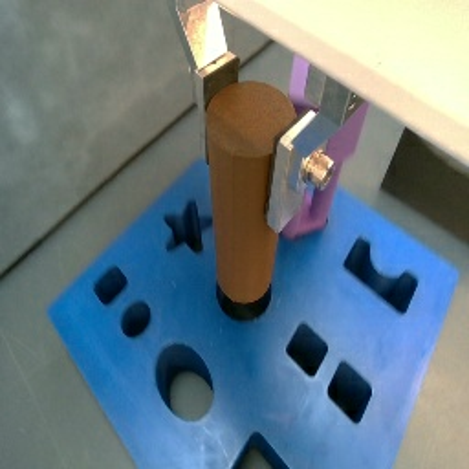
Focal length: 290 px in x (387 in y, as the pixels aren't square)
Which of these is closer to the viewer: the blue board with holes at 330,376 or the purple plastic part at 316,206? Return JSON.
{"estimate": "blue board with holes"}
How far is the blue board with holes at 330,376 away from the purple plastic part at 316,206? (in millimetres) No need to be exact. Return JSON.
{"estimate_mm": 96}
